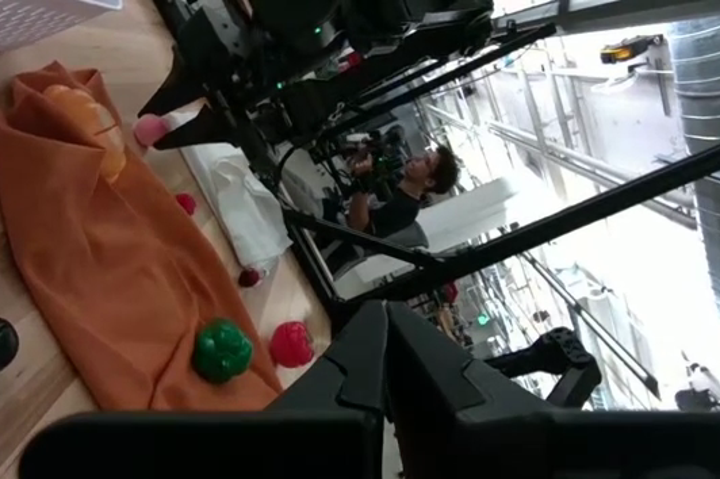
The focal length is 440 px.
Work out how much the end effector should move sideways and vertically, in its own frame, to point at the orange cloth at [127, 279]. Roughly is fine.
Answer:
You'd move 17 cm to the left and 7 cm down.
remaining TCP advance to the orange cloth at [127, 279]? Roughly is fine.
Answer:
Looks like 19 cm.
